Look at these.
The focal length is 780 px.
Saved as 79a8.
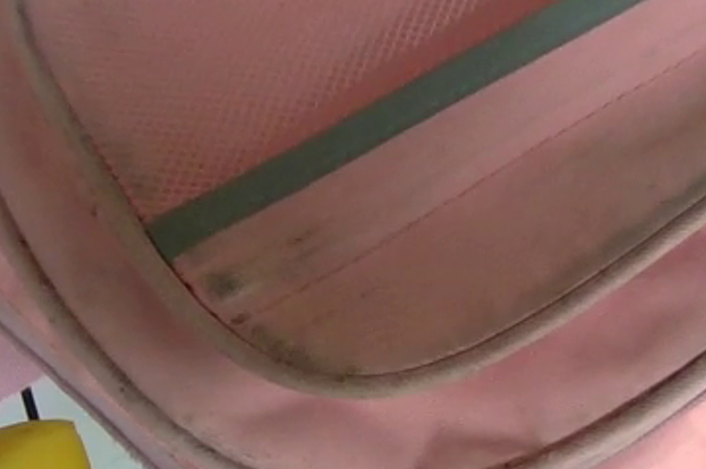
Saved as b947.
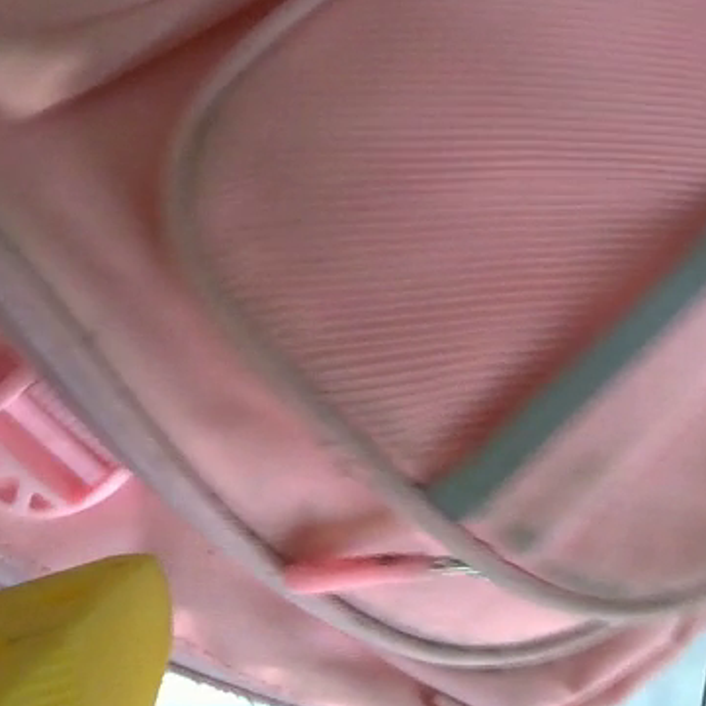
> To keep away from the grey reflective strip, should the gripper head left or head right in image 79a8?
left
